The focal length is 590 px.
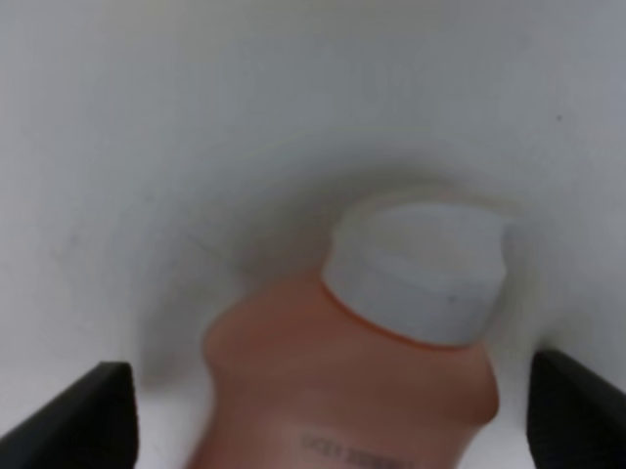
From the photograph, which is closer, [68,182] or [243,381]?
[243,381]

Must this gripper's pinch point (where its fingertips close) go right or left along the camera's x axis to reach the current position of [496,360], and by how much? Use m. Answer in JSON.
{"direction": "right", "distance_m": 0.033}

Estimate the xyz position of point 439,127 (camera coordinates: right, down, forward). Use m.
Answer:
(0.024, -0.021, 0.112)

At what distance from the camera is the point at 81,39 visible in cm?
11.5

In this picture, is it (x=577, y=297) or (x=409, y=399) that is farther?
(x=577, y=297)

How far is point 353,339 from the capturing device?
97mm

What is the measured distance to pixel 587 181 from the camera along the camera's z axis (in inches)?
4.38

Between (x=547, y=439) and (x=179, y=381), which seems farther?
(x=179, y=381)

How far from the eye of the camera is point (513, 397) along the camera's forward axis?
124 mm

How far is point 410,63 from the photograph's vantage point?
10.9cm

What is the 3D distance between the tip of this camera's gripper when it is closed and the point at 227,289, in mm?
30

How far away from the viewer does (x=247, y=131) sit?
4.56 inches

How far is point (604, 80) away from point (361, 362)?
2.62 inches

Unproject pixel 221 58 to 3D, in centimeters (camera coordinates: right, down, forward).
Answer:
(-1.7, -3.4, 11.3)

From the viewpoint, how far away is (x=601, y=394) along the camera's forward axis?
0.096 metres

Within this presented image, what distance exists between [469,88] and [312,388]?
2.40 inches

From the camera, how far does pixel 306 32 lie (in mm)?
110

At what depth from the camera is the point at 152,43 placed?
11.4cm

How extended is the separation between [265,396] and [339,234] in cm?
3.5

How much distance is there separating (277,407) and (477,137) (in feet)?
0.201

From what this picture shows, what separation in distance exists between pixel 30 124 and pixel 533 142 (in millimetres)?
99

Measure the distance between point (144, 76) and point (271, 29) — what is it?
0.027 meters

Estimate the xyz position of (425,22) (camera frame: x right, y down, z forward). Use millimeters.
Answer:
(21, -39, 107)

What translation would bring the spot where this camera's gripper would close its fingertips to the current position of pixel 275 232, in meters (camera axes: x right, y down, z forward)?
(-0.012, -0.032, 0.001)
